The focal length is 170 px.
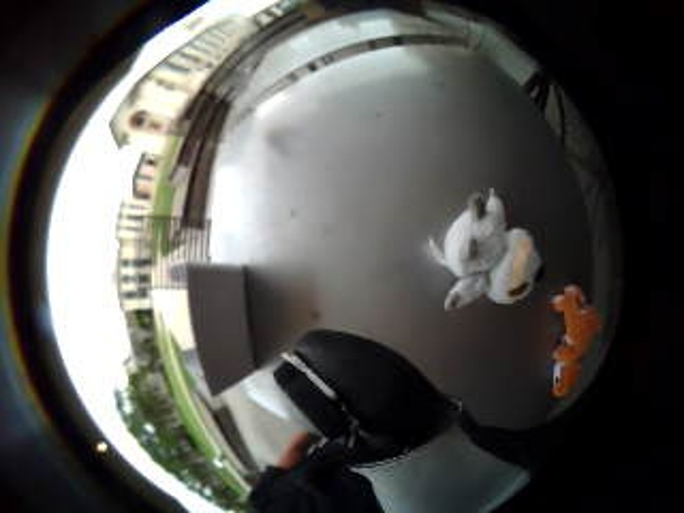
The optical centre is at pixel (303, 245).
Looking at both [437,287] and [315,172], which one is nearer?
[437,287]

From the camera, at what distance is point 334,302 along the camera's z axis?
0.30 m

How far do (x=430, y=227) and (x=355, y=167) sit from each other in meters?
0.18

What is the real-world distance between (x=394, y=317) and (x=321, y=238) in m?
0.20

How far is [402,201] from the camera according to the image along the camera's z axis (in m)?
0.25

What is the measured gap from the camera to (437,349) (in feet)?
0.60

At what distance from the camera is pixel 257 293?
416 millimetres

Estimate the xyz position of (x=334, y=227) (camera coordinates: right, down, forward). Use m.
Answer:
(0.060, -0.035, 0.318)

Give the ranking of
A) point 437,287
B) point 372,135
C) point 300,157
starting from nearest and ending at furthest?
point 437,287, point 372,135, point 300,157

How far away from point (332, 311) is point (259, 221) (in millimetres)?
305

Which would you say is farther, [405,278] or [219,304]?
[219,304]

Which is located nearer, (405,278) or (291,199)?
(405,278)

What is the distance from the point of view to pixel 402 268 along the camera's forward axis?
238mm

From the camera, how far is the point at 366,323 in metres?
0.26

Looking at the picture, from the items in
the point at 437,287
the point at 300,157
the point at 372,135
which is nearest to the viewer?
the point at 437,287

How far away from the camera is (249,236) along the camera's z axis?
472mm

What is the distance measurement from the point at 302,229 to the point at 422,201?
0.24m

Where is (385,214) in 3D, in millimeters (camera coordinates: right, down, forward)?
(141, -53, 264)

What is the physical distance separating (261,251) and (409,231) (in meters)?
0.34

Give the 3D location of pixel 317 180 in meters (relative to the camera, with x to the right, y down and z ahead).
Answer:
(0.031, -0.146, 0.357)

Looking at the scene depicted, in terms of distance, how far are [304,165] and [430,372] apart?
19.67 inches

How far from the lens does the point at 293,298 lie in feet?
1.15

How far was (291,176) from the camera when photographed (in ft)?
1.33
